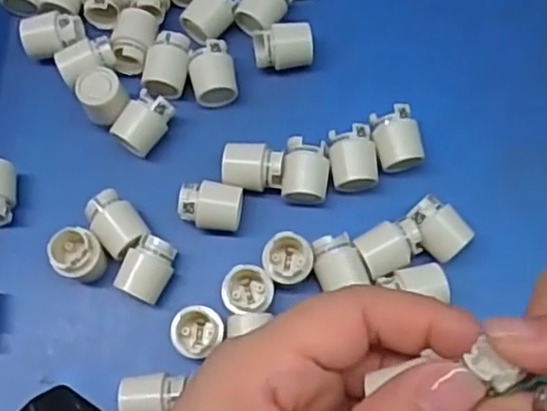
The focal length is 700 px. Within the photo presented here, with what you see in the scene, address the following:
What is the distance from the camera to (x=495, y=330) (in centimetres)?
16.2

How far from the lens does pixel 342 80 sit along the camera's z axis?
1.145 ft

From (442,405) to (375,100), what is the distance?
20.8 centimetres

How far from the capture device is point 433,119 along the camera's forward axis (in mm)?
340

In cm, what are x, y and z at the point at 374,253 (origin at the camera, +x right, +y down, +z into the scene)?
(4.3, 2.1, 29.7)

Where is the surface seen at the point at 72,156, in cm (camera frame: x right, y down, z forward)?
(-9.8, -2.4, 34.2)

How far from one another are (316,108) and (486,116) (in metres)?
0.08

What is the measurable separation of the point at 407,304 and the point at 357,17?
214 mm

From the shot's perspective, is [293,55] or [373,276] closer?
[373,276]

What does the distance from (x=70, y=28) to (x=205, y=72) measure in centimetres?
7.2

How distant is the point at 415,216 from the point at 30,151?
187mm

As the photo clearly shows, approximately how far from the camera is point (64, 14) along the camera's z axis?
0.34 meters

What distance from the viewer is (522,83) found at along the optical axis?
13.76 inches

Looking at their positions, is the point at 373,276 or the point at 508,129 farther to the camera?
the point at 508,129

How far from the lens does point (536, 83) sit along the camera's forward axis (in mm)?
349

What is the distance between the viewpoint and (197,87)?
331 millimetres

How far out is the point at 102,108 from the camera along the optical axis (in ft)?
1.06

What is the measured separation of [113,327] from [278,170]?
0.10 metres

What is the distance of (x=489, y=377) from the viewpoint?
164 mm

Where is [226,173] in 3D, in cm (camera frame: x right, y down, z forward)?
(-2.1, -1.4, 31.3)

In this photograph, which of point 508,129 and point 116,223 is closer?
point 116,223
